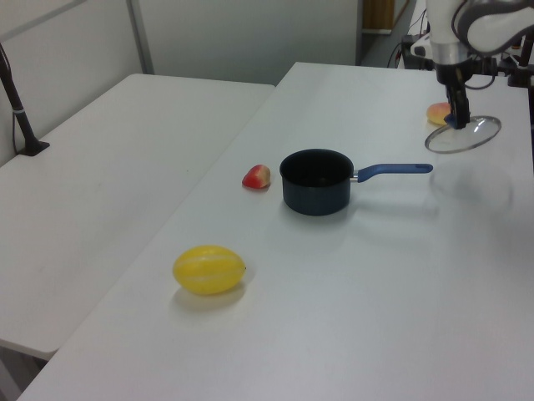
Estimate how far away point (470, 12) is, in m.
0.90
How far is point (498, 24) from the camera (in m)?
0.88
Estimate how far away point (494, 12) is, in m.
0.88
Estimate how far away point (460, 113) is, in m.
1.10
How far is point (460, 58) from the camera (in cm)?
104.1
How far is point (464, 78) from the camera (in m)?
1.08
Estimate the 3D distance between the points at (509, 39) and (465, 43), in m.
0.07
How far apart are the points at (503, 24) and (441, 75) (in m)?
0.22
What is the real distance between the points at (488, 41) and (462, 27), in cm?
5.4
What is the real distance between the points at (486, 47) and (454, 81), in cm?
17.7
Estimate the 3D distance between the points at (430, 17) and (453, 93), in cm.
17.8
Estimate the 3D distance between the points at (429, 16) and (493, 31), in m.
0.16
